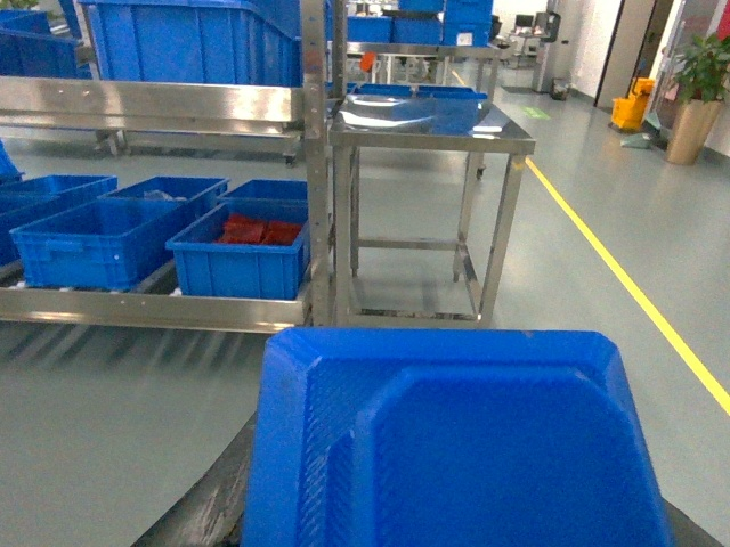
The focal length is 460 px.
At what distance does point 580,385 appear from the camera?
68mm

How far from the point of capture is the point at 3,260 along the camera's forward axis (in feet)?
4.627

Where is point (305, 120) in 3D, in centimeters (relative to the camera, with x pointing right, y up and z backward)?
(-17.2, 40.6, -112.8)

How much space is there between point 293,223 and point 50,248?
27.71 inches

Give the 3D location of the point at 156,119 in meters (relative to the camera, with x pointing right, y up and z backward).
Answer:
(-0.477, 0.365, -1.003)

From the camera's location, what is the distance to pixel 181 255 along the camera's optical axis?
1245mm

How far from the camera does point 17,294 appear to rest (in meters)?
1.272

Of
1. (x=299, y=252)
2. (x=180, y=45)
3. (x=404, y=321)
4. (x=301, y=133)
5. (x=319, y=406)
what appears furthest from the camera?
(x=404, y=321)

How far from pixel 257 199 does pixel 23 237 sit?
2.285ft

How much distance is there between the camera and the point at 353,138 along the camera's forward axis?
1.213 m

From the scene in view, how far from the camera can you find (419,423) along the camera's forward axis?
65mm

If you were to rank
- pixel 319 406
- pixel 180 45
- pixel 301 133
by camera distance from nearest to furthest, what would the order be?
pixel 319 406 < pixel 180 45 < pixel 301 133

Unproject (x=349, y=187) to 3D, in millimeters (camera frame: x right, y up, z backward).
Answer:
(-73, 278, -1305)

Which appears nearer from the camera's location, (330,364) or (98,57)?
(330,364)

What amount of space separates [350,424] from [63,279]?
1.533m

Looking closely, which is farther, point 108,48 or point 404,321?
point 404,321

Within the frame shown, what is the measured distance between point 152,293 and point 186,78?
636 millimetres

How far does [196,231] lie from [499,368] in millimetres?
1455

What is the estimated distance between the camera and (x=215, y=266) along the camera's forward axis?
125.8 cm

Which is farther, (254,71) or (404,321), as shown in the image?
(404,321)

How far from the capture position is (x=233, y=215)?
5.378 ft

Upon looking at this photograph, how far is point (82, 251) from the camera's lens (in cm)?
127.3

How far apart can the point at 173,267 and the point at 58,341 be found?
1.984 feet
